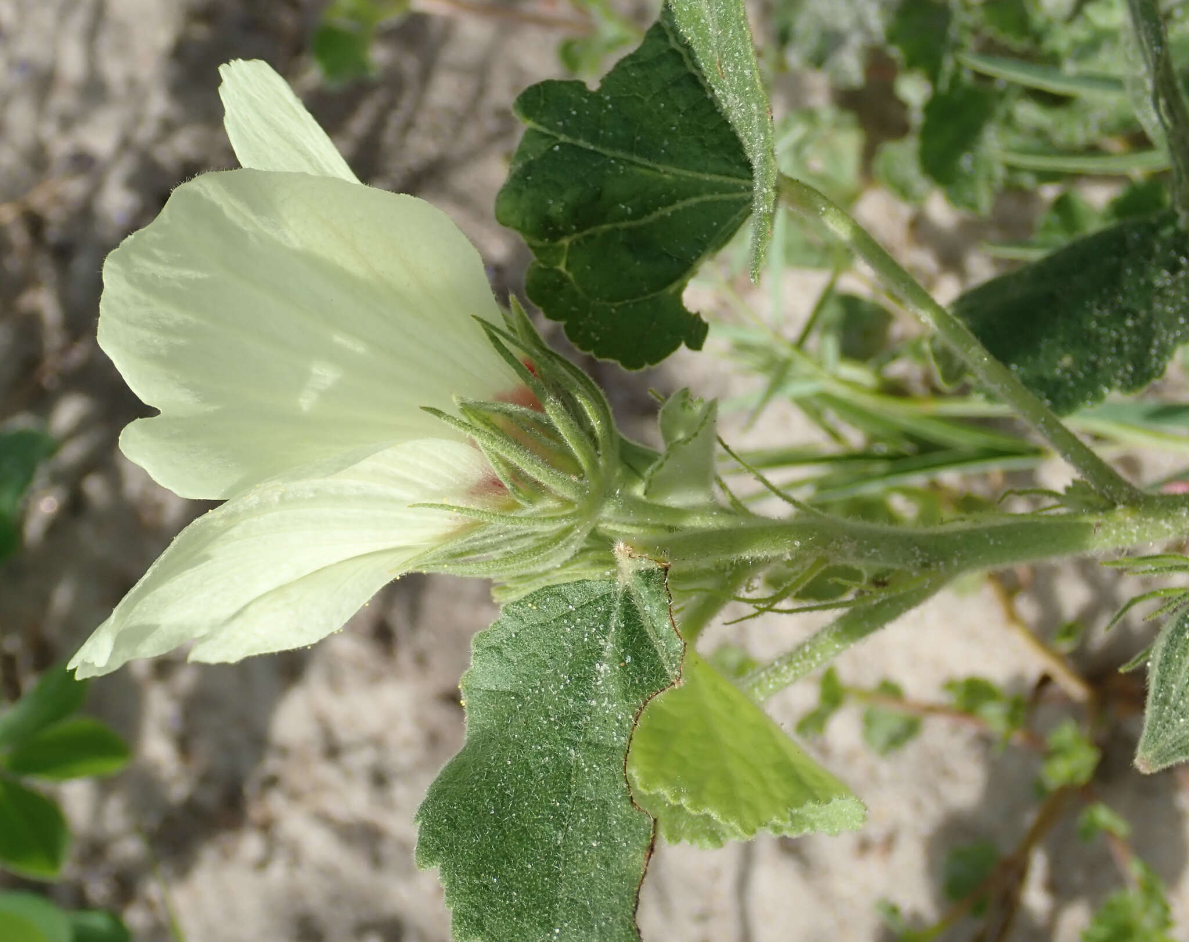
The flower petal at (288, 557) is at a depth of 13 cm.
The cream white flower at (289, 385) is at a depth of 12 cm.
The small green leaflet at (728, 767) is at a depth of 13 cm.
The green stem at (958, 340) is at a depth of 14 cm.
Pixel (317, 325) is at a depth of 12 cm.
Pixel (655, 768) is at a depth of 13 cm.
